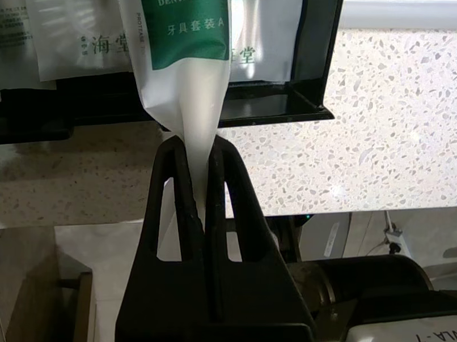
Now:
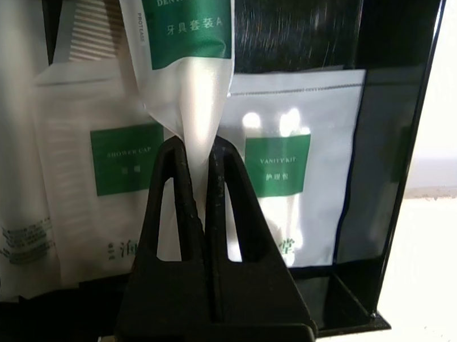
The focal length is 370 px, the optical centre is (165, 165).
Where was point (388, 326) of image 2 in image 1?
[332, 116]
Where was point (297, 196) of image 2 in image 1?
[257, 2]
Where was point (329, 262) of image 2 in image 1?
[288, 78]
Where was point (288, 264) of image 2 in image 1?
[249, 77]
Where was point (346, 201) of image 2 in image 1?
[303, 11]
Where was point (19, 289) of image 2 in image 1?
[0, 79]
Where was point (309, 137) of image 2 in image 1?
out of view
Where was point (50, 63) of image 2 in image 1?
out of view
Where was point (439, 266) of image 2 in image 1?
[391, 103]
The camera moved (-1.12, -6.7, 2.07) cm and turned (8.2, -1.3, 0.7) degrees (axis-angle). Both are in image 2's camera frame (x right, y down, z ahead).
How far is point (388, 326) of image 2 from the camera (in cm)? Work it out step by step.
Same point in image 1: (332, 116)
Lens distortion: small
Without the rotation = (332, 116) rotated by (-8.2, 1.3, -0.7) degrees = (340, 167)
Parallax in y = 167 - 326 = -159 px
Pixels from centre = 167 - 165 = 2 px
Depth = (focal length * move down - pixels from centre * move ahead) / parallax = (370 * (-6.7) - 2 * 2.07) / (-159) = (-2479 - 4.14) / (-159) = -2483.14 / (-159) = 15.6 cm
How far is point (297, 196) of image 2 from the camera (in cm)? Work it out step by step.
Same point in image 1: (257, 2)
Lens distortion: small
Without the rotation = (257, 2) rotated by (-8.2, 1.3, -0.7) degrees = (259, 60)
Parallax in y = 60 - 196 = -136 px
Pixels from centre = 60 - 165 = -105 px
Depth = (focal length * move down - pixels from centre * move ahead) / parallax = (370 * (-6.7) - (-105) * 2.07) / (-136) = (-2479 - (-217.35)) / (-136) = -2261.65 / (-136) = 16.6 cm
